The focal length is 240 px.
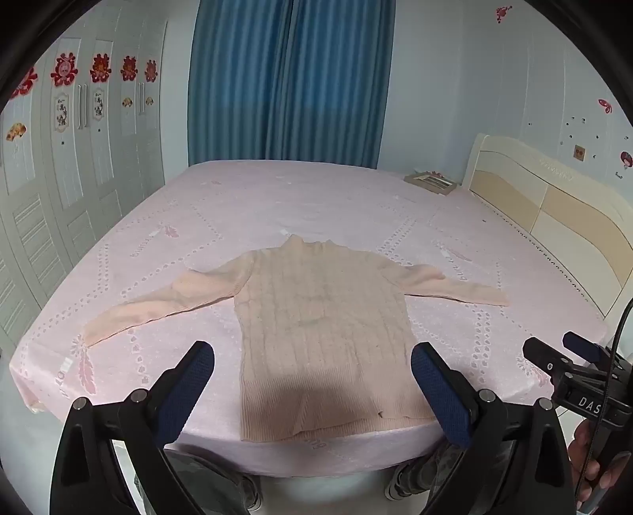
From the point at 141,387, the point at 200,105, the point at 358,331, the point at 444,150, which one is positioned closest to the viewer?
the point at 141,387

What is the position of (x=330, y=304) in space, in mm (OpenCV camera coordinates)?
(37, 61, 496)

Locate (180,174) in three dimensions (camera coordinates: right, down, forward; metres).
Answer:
(-0.814, -0.615, 1.260)

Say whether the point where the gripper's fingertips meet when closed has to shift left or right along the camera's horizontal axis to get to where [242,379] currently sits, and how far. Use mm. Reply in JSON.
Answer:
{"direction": "left", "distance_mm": 108}

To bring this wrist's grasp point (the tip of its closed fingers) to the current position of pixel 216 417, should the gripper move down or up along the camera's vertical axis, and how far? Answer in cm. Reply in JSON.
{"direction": "down", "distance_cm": 17.0}

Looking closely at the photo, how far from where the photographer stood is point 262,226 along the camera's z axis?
0.76m

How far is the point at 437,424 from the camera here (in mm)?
296

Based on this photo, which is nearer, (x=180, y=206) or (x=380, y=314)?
(x=380, y=314)

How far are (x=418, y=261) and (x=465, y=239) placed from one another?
39.5cm

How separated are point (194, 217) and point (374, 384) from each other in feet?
2.54

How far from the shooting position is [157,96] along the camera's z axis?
1.52m

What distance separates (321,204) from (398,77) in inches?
73.06

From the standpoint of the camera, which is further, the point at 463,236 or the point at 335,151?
the point at 335,151

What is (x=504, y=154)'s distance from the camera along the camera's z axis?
1.20 meters

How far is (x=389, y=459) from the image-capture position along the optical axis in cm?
36.4

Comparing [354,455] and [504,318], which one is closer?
[354,455]

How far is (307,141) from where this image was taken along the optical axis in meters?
2.01

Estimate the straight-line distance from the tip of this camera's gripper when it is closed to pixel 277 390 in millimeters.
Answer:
252

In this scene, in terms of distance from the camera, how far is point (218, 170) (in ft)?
4.35

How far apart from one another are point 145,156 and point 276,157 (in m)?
1.26

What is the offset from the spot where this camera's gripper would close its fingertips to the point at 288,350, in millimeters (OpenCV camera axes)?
(-40, 92, 265)

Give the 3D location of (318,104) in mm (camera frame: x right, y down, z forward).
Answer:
(55, -1514, 1801)

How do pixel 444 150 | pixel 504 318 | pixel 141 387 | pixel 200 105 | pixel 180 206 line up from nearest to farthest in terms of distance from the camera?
pixel 141 387
pixel 504 318
pixel 180 206
pixel 200 105
pixel 444 150

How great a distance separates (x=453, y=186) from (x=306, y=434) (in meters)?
1.98

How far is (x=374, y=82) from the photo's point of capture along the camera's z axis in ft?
5.46

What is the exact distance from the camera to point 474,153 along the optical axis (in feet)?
4.96

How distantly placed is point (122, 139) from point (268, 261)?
1859 millimetres
